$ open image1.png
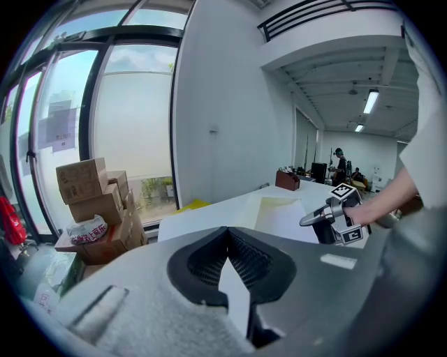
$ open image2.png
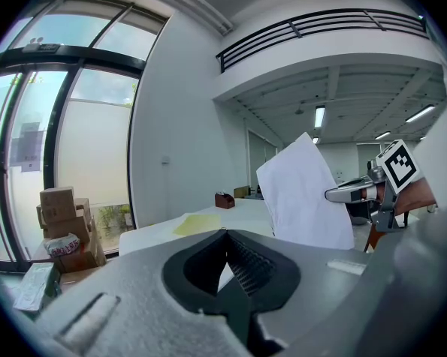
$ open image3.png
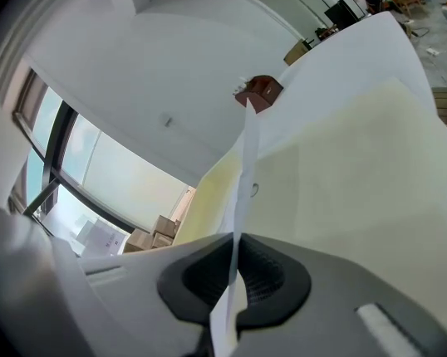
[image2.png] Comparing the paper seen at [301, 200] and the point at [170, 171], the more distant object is the point at [170, 171].
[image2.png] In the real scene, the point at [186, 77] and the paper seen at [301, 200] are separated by 2056 mm, point to point.
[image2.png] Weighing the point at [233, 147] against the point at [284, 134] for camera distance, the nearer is the point at [233, 147].
